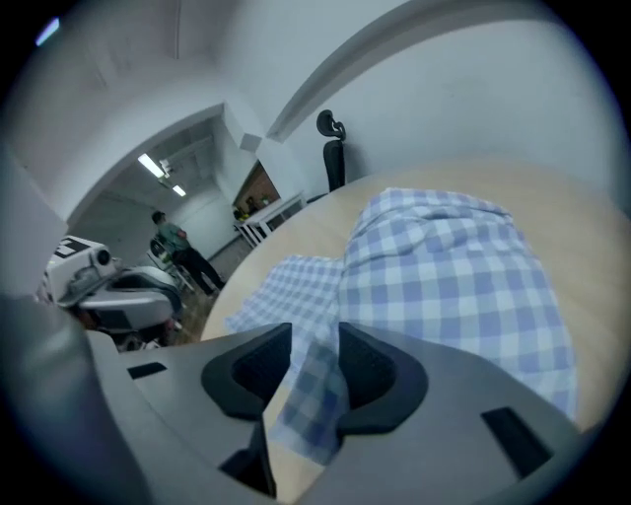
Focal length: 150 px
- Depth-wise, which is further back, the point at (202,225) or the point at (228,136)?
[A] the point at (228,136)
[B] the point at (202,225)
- B
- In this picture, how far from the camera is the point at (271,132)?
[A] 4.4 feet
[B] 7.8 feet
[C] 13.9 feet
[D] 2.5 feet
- A
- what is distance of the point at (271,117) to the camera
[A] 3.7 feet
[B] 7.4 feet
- A
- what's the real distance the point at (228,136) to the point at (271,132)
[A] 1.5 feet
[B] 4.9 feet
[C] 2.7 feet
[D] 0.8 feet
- B
